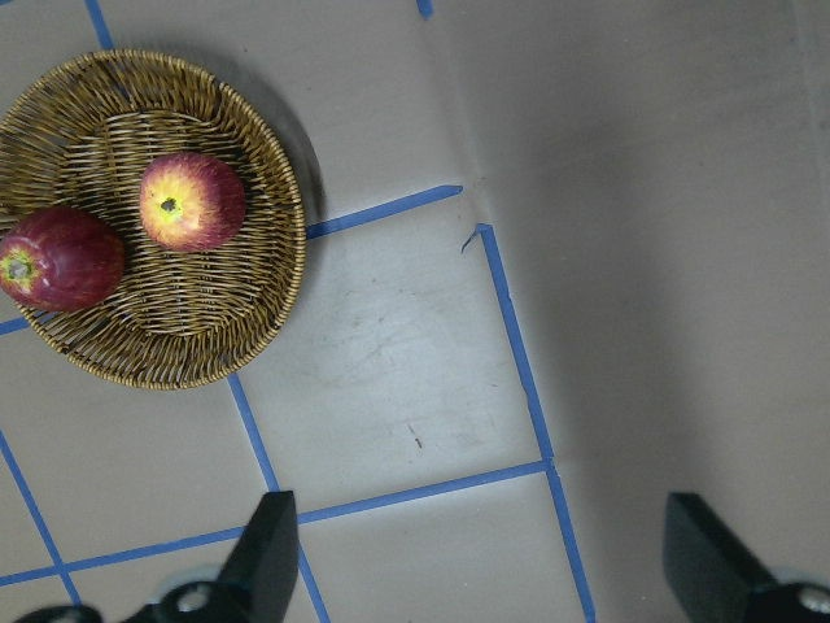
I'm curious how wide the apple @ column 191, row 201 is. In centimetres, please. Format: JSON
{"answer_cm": 7}
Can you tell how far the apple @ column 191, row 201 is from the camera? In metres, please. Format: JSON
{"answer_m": 0.40}
